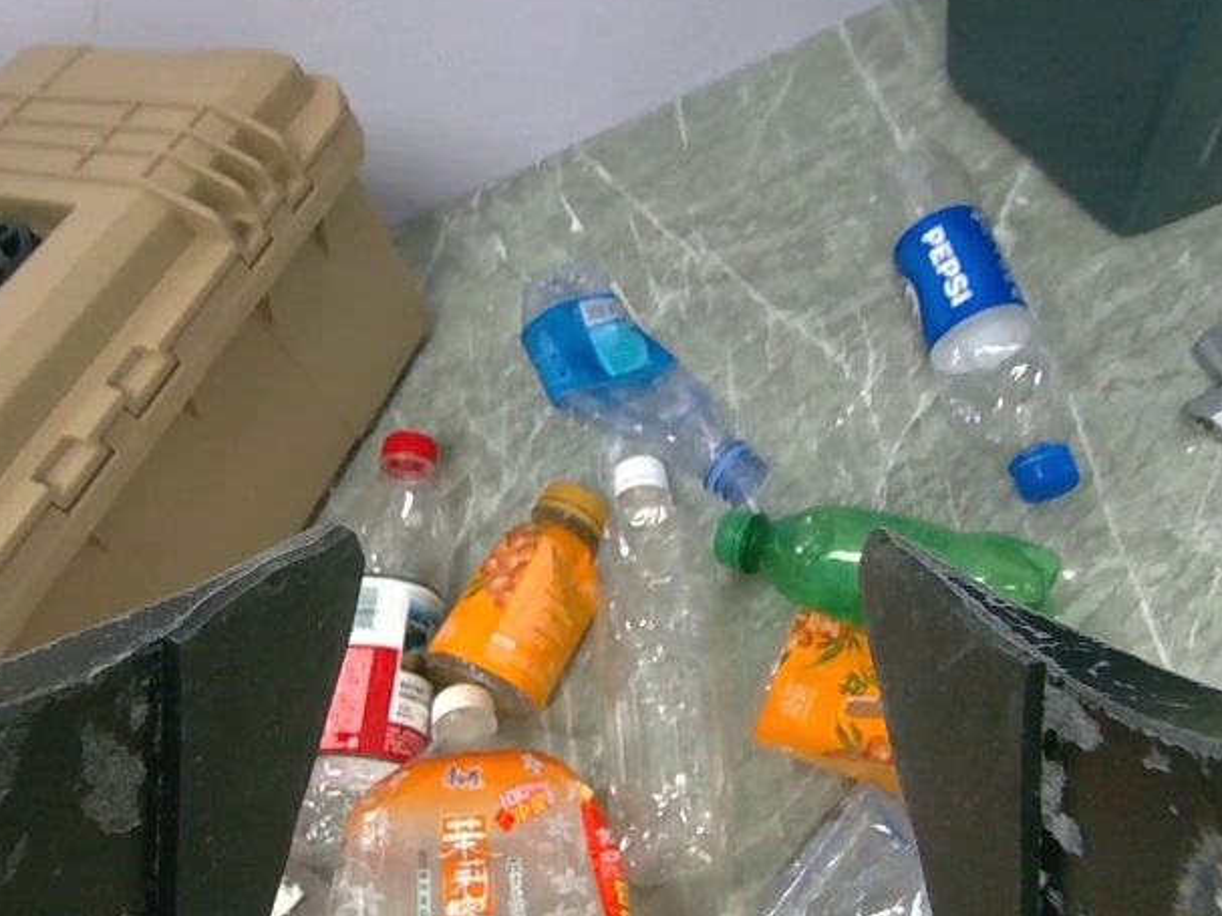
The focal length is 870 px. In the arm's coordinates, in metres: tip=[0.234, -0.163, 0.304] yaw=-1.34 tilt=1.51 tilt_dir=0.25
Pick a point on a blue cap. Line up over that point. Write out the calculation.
Blue cap: pixel (1043, 472)
Going straight down, the gripper lands at: (752, 862)
Offset right in the picture ≈ 0.156 m
Offset up in the picture ≈ 0.165 m
Picture right, in the arm's axes = (cos(yaw), sin(yaw)) = (cos(-1.34), sin(-1.34)) = (0.229, -0.973)
Picture up, in the arm's axes = (-sin(yaw), cos(yaw)) = (0.973, 0.229)
Move = offset right * picture right + offset up * picture up = 0.156 * (0.229, -0.973) + 0.165 * (0.973, 0.229) = (0.196, -0.114) m
Target = tip + move = (0.234, -0.163) + (0.196, -0.114) = (0.430, -0.277) m
Distance to move = sqrt(0.196^2 + (-0.114)^2) = 0.227 m
Already lined up (within 0.02 m)? 0.227 >= 0.02, so no
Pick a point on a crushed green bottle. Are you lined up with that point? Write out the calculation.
Crushed green bottle: pixel (802, 548)
Going straight down, the gripper lands at: (752, 862)
Offset right in the picture ≈ 0.036 m
Offset up in the picture ≈ 0.127 m
Picture right, in the arm's axes = (cos(yaw), sin(yaw)) = (cos(-1.34), sin(-1.34)) = (0.229, -0.973)
Picture up, in the arm's axes = (-sin(yaw), cos(yaw)) = (0.973, 0.229)
Move = offset right * picture right + offset up * picture up = 0.036 * (0.229, -0.973) + 0.127 * (0.973, 0.229) = (0.132, -0.006) m
Target = tip + move = (0.234, -0.163) + (0.132, -0.006) = (0.366, -0.169) m
Distance to move = sqrt(0.132^2 + (-0.006)^2) = 0.132 m
Lined up (within 0.02 m)? 0.132 >= 0.02, so no
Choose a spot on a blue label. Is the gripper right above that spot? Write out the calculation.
Blue label: pixel (949, 260)
Going straight down, the gripper lands at: (752, 862)
Offset right in the picture ≈ 0.131 m
Offset up in the picture ≈ 0.289 m
Picture right, in the arm's axes = (cos(yaw), sin(yaw)) = (cos(-1.34), sin(-1.34)) = (0.229, -0.973)
Picture up, in the arm's axes = (-sin(yaw), cos(yaw)) = (0.973, 0.229)
Move = offset right * picture right + offset up * picture up = 0.131 * (0.229, -0.973) + 0.289 * (0.973, 0.229) = (0.311, -0.061) m
Target = tip + move = (0.234, -0.163) + (0.311, -0.061) = (0.545, -0.224) m
Distance to move = sqrt(0.311^2 + (-0.061)^2) = 0.317 m
Lined up (within 0.02 m)? 0.317 >= 0.02, so no
